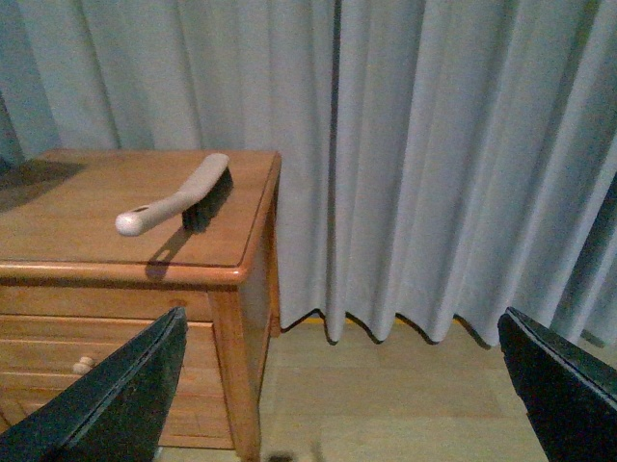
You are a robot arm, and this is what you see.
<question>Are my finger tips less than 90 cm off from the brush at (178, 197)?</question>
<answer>Yes</answer>
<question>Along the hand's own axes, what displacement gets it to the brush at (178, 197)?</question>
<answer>Left: 16.3 cm, down: 11.9 cm, forward: 34.0 cm</answer>
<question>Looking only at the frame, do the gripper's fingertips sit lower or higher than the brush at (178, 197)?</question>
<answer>Lower</answer>
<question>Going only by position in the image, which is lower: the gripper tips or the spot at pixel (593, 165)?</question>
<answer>The gripper tips</answer>
